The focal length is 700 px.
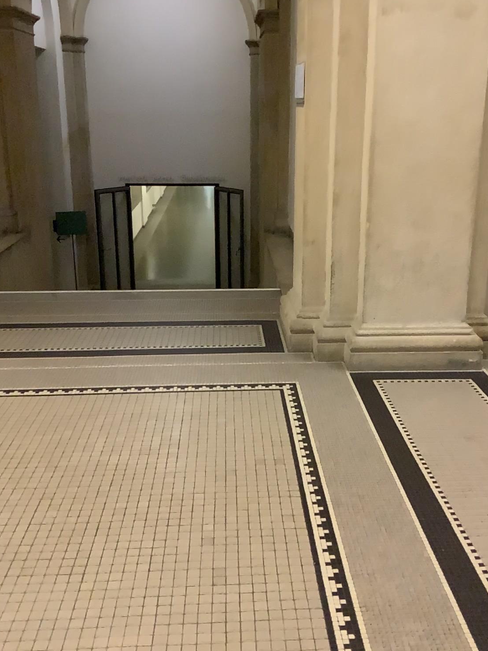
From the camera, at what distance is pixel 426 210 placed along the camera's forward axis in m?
4.08

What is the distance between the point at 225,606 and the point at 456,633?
72cm

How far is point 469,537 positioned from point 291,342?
7.49 feet

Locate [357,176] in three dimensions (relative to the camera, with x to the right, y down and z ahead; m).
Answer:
(0.68, -0.88, 4.13)

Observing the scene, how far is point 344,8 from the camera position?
3987 millimetres

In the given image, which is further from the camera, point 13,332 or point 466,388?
point 13,332

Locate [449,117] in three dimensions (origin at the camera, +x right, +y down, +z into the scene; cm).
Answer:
(118, -119, 393)

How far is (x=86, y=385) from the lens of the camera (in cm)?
411

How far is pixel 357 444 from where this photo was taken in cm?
337

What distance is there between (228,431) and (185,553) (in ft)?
3.28

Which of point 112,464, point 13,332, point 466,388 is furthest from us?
point 13,332

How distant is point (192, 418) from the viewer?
3.68 metres

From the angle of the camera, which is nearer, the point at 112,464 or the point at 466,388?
the point at 112,464

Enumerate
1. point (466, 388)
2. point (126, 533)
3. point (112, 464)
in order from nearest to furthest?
point (126, 533) → point (112, 464) → point (466, 388)

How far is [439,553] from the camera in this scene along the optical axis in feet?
8.36

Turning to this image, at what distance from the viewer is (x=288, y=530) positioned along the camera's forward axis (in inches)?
107

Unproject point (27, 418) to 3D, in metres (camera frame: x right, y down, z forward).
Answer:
(-1.11, 0.47, 3.69)

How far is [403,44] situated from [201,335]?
229 centimetres

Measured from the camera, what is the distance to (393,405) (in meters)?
3.78

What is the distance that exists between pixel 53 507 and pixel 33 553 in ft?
0.97

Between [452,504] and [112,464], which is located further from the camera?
[112,464]

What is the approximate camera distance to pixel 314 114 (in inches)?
171

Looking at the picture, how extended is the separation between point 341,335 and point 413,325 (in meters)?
0.45
